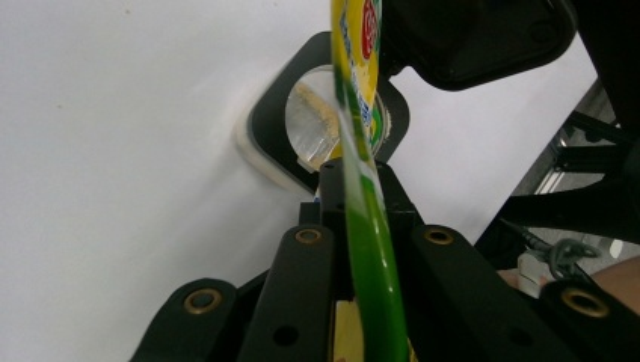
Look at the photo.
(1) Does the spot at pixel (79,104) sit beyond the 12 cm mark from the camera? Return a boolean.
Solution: True
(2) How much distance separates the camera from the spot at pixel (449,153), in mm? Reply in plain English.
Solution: From the viewpoint of this photo, the spot at pixel (449,153) is 303 mm away.
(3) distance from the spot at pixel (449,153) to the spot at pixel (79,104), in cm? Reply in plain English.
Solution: The estimated distance from the spot at pixel (79,104) to the spot at pixel (449,153) is 28.6 cm.
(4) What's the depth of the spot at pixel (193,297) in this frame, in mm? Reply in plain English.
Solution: From the lens, the spot at pixel (193,297) is about 61 mm away.
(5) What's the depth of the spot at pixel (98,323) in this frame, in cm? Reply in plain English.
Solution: Seen from the camera, the spot at pixel (98,323) lies at a depth of 20.6 cm.
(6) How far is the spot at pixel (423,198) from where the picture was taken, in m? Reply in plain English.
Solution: The distance between the lens and the spot at pixel (423,198) is 0.296 m.
